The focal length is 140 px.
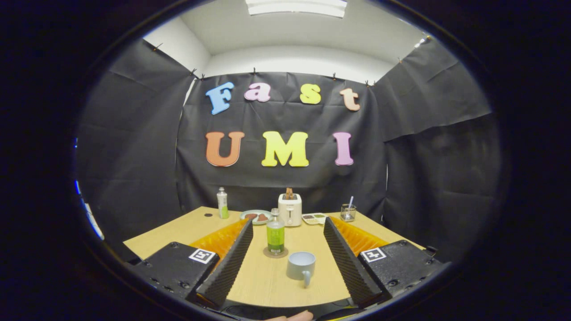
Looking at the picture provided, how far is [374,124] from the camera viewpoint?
111.4 cm

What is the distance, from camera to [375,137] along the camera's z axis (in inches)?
43.20

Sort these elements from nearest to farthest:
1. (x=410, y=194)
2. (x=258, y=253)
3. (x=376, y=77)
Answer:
(x=258, y=253) < (x=410, y=194) < (x=376, y=77)

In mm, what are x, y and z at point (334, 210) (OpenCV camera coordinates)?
(352, 418, 1027)

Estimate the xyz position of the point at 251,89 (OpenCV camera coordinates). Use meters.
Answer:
(-0.336, -0.744, 1.078)

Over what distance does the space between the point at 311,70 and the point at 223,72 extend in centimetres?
90.8

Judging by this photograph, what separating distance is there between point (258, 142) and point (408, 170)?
117.1 centimetres

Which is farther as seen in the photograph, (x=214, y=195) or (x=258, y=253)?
(x=214, y=195)

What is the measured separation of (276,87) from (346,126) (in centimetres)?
72.0

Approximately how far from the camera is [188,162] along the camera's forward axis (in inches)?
35.89

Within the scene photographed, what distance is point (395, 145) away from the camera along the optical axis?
0.94 meters

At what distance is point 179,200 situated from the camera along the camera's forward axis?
858mm

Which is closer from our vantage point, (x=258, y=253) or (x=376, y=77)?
(x=258, y=253)

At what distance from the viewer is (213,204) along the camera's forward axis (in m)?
0.94

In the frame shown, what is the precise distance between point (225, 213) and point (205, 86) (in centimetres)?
130.7

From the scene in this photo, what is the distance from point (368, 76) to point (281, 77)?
3.451 ft

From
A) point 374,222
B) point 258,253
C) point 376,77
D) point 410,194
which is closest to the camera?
point 258,253

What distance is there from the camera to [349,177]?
1065mm

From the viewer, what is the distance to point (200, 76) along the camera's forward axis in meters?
1.02

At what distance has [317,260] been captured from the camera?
1.202ft

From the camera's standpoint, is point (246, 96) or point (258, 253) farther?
point (246, 96)

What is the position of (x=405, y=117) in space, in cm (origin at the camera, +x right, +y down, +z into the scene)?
(89.2, -40.7, 77.5)

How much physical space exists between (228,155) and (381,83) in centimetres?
159.4
